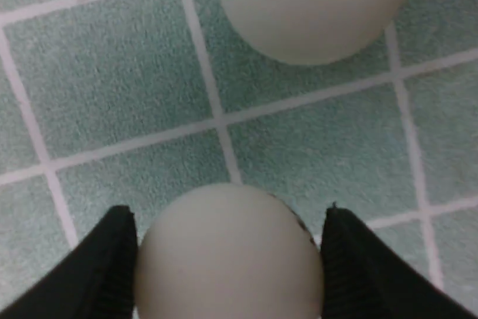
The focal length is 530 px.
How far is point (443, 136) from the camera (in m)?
0.140
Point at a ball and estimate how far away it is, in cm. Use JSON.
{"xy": [229, 263], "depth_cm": 9.5}
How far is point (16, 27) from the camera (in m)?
0.131
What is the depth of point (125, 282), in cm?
10.2
